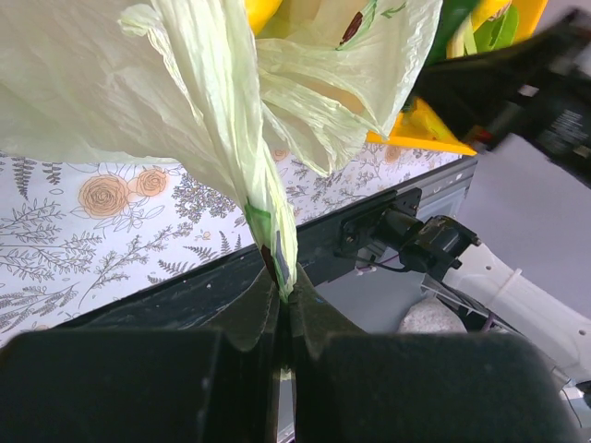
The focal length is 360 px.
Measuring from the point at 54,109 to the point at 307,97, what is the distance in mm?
170

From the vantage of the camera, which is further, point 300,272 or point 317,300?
point 300,272

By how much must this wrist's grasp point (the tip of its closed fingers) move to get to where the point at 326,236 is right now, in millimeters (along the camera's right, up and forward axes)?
(58, 1, 387)

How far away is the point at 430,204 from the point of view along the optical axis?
709 mm

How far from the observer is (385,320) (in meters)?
0.841

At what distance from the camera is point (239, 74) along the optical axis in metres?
0.115

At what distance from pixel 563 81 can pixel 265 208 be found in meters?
0.240

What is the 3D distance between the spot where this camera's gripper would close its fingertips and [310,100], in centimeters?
14.6

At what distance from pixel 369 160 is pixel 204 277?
0.923 feet

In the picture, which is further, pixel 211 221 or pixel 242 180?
pixel 211 221

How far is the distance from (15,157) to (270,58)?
0.638ft

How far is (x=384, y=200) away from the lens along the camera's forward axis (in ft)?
1.925

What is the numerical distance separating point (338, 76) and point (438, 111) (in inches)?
4.78

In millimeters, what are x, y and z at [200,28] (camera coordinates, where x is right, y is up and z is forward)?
(-26, 59, 108)

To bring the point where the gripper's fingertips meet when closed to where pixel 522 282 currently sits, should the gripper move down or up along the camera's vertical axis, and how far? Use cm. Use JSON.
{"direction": "down", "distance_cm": 5.6}

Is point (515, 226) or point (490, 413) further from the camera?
point (515, 226)

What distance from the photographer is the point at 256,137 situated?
0.116 m

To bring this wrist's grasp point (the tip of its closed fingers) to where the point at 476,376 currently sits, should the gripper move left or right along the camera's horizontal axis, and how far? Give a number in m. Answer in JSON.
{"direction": "right", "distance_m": 0.018}

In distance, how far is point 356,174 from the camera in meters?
0.516

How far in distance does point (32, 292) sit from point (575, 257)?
82.7cm

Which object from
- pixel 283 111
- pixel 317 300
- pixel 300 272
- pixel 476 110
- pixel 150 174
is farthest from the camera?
pixel 150 174

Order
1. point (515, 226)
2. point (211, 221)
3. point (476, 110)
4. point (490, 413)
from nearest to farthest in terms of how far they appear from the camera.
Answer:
point (490, 413) < point (476, 110) < point (211, 221) < point (515, 226)

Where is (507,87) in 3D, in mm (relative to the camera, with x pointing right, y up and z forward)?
(162, 102, 265)

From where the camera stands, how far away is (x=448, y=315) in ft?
2.909

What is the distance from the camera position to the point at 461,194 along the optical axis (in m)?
0.781

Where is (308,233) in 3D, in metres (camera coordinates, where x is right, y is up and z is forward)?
(0.029, -0.011, 0.507)

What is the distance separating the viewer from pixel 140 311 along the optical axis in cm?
38.7
